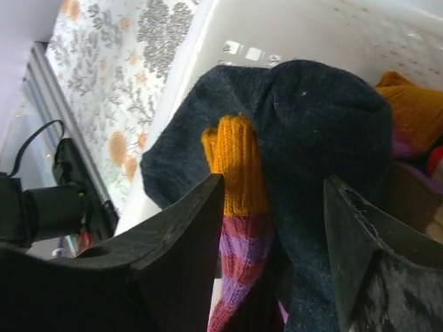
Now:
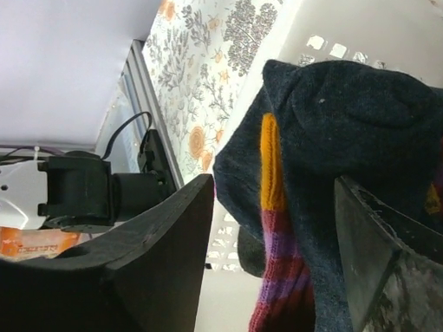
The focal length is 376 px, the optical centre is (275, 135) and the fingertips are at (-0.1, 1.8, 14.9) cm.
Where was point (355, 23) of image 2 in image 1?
[268, 27]
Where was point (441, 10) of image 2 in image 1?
[344, 16]
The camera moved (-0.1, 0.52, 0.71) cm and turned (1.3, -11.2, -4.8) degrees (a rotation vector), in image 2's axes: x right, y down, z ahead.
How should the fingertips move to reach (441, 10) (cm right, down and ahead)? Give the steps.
In image 1: (344, 16)
Lens distortion: small
Without the rotation = (344, 16) rotated by (-1.3, 11.2, 4.8) degrees = (433, 28)
Parallax in y = 28 - 10 = 18 px
Pixels from centre = 28 - 135 = -107 px
Depth = (focal length * move down - pixels from centre * move ahead) / parallax = (376 * 0.52 - (-107) * 0.71) / 18 = (195.52 - (-75.97)) / 18 = 271.49 / 18 = 15.1 cm
Right of the camera = (x - centre x) * depth / focal length = (441 - 275) * 15.1 / 376 = 6.7 cm
Down from the camera = (y - centre y) * depth / focal length = (10 - 135) * 15.1 / 376 = -5.0 cm
From the fingertips = (right, down, depth) - fingertips = (6.7, -5.0, 15.1) - (-0.1, 1.8, 14.9) = (6.8, -6.8, 0.2) cm
Would closing now pinch that exact spot? no
